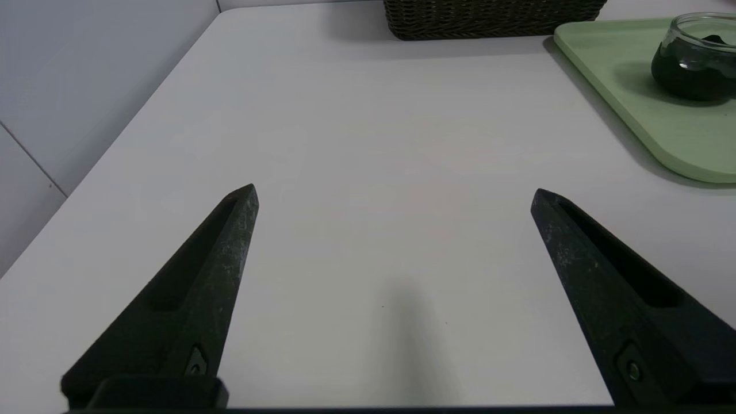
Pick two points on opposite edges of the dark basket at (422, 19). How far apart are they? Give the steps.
Actual span: about 23.0 cm
Edges: (387, 20), (591, 20)
Span in the image = 591 - 387 = 204 px
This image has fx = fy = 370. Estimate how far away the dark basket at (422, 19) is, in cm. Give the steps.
Depth = focal length * actual span / span in the image = 370 * 23.0 / 204 = 41.7 cm
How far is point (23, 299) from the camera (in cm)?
20.7
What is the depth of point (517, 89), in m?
0.342
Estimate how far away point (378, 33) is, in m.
0.454
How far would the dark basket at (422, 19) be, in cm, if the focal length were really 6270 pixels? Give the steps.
Depth = focal length * actual span / span in the image = 6270 * 23.0 / 204 = 706.9 cm
